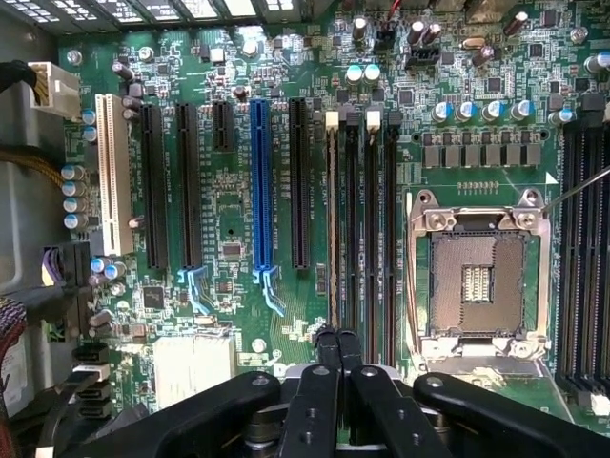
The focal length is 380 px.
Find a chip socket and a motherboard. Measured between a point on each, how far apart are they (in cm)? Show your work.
Chip socket: at (477, 266), depth ≈ 20.3 cm
Motherboard: at (355, 169), depth ≈ 20.2 cm
Gap across the image ≈ 8.5 cm
Depth gap = 20.3 − 20.2 = 0.1 cm
Straight-line distance = √(gap across the image² + depth gap²) = √(8.5² + 0.1²) = 8.5 cm
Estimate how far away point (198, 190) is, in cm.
21.1
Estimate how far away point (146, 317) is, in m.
0.220
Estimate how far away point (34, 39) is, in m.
0.203
